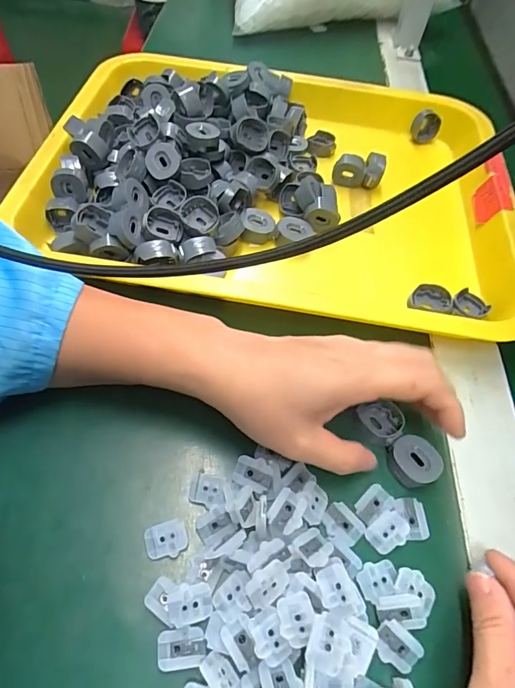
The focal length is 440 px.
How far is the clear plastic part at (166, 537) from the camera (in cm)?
22.6
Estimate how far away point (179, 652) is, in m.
0.197
